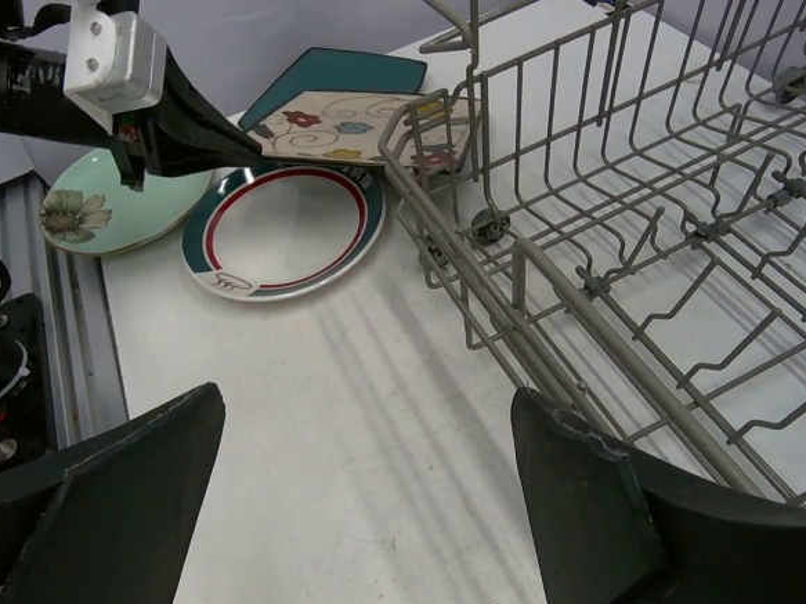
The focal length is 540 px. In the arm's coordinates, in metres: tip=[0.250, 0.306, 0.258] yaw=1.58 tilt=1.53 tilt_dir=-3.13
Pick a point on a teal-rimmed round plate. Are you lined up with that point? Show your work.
Teal-rimmed round plate: at (273, 234)
Going straight down, the gripper lands at: (432, 591)
Gap right in the picture ≈ -0.140 m
Gap up in the picture ≈ 0.323 m
Picture right, in the arm's axes = (cos(yaw), sin(yaw)) = (cos(1.58), sin(1.58)) = (-0.009, 1.000)
Picture up, in the arm's axes = (-sin(yaw), cos(yaw)) = (-1.000, -0.009)
Move = gap right * picture right + gap up * picture up = -0.140 * (-0.009, 1.000) + 0.323 * (-1.000, -0.009) = (-0.322, -0.143) m
Goal = tip + move = (0.250, 0.306) + (-0.322, -0.143) = (-0.072, 0.163) m
Distance to move = sqrt((-0.322)^2 + (-0.143)^2) = 0.352 m
Lined up (within 0.02 m)? 0.352 >= 0.02, so no
